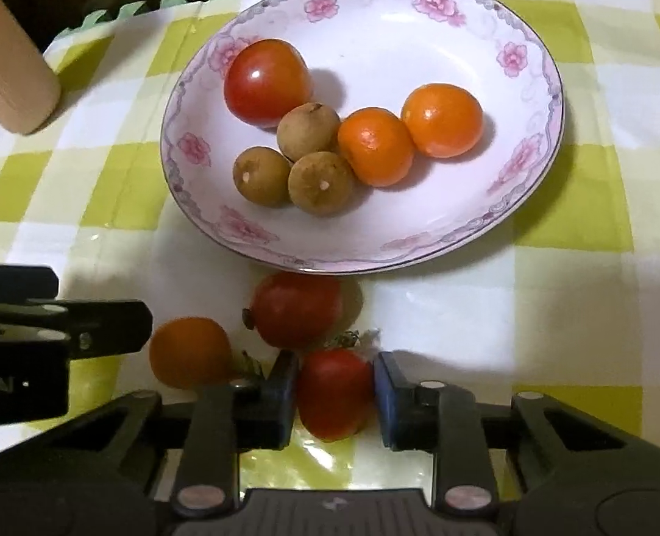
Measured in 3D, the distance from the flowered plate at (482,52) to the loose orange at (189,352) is 19cm.
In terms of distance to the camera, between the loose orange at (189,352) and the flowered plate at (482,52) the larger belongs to the flowered plate.
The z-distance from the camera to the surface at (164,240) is 21cm.
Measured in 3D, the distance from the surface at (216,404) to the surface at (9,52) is 28cm.
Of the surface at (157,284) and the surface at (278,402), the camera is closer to the surface at (278,402).
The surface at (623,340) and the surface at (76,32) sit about 45cm from each other.
